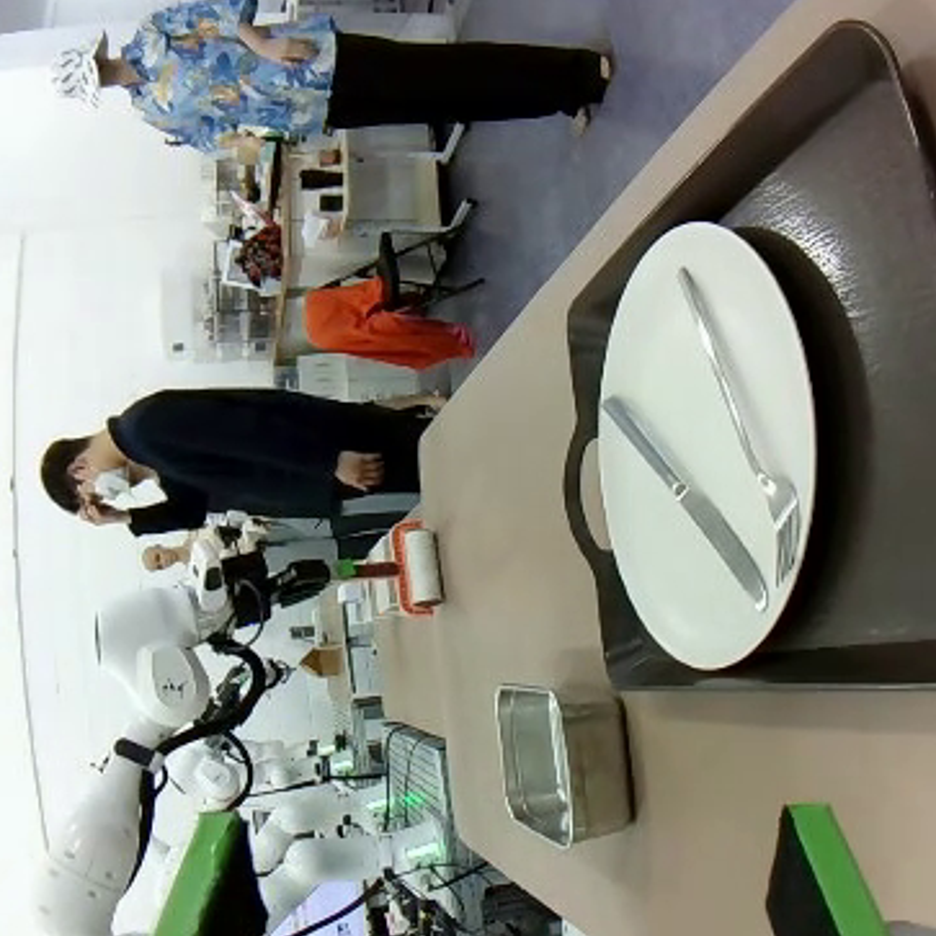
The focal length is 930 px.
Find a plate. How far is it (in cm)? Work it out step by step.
Pixel: (712, 442)
Edges: (707, 223), (707, 669)
Size in the image = 669 - 223 = 446 px
Real size: about 25.6 cm
Depth = focal length * real size / size in the image = 930 * 25.6 / 446 = 53.4 cm
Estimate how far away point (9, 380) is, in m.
3.987
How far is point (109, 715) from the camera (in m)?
4.095
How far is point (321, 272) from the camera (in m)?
4.312
